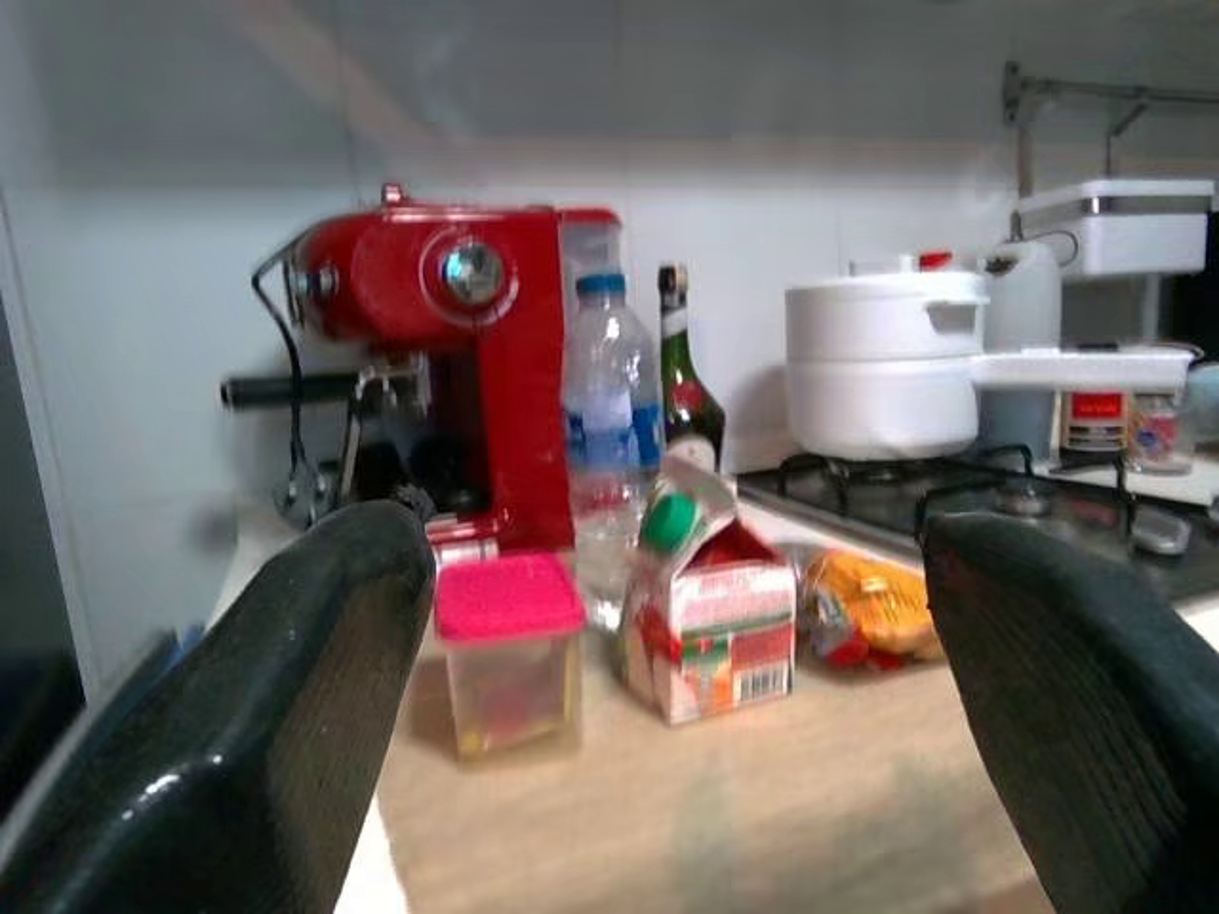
The camera sees the pink-lidded jar at a depth of 33 cm.
The real-world width of the small milk carton is close to 8 cm.
The depth at the orange bag is 39 cm.
The distance between the camera and the small milk carton comes out to 36 cm.
